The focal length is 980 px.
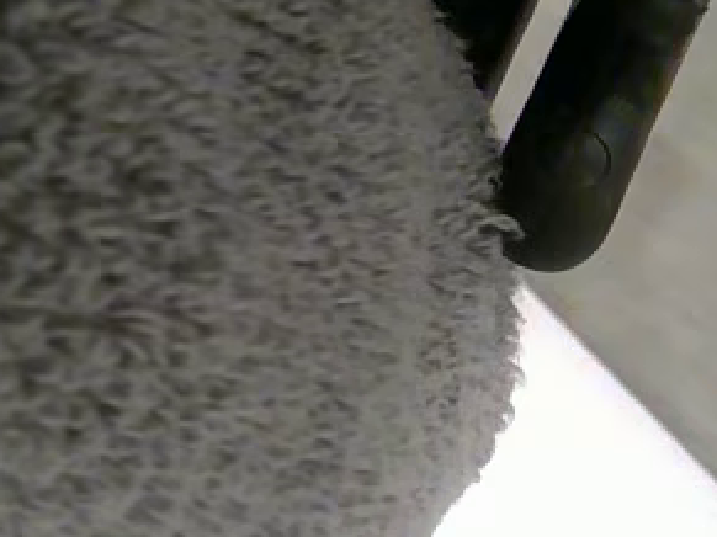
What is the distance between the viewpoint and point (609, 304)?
610mm

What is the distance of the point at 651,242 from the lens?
1.969 feet

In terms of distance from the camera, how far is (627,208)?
0.608m

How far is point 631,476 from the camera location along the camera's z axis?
447 mm

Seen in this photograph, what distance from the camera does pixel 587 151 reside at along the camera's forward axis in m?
0.115

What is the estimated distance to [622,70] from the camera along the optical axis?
115 mm
